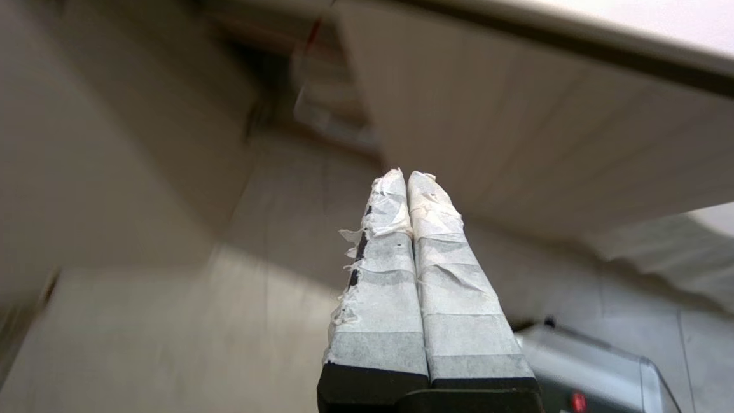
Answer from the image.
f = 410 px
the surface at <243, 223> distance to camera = 121.9cm
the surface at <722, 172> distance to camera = 36.9cm
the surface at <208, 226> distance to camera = 112.9cm
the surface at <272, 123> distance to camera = 116.1cm
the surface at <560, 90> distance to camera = 33.4cm
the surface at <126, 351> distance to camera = 119.7cm
